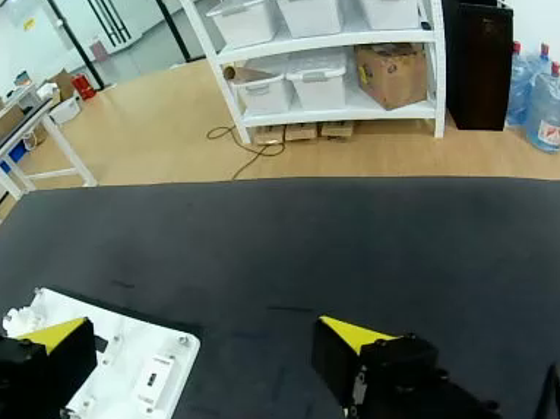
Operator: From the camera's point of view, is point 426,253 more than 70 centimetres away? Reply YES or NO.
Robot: NO
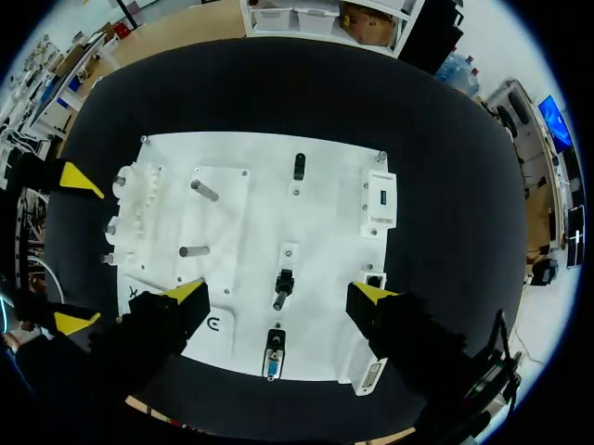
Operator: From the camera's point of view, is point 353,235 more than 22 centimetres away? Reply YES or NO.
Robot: NO
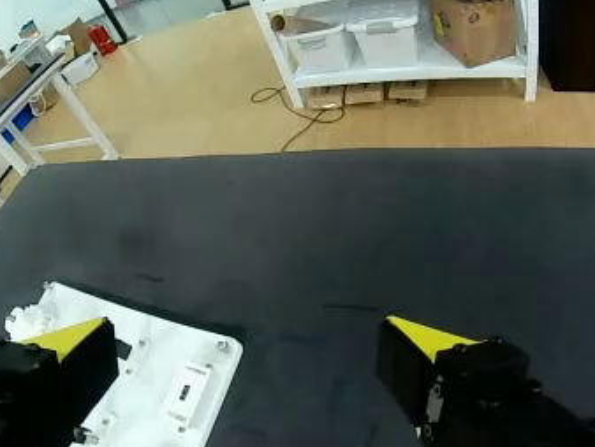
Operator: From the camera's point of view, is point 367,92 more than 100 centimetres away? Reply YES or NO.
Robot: YES
